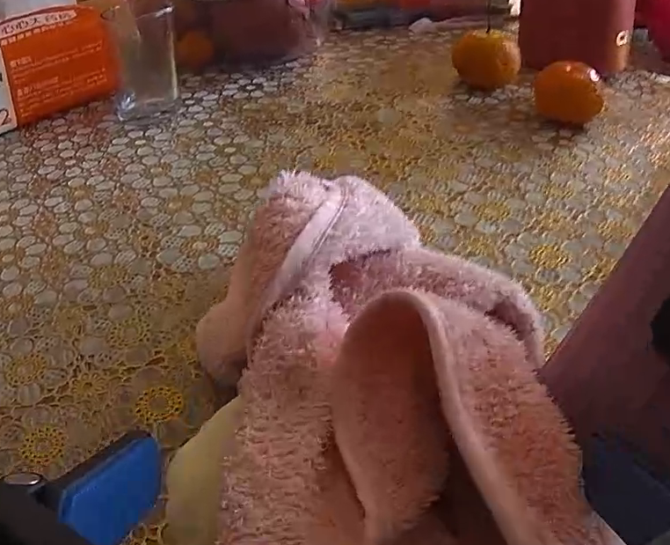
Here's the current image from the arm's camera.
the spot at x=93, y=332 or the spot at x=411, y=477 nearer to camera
the spot at x=411, y=477

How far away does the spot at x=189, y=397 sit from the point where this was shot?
0.24 m

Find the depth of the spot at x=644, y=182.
0.37 m

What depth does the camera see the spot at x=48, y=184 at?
0.38 m

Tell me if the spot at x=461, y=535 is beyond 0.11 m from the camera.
yes

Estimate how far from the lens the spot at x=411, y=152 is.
0.40 m

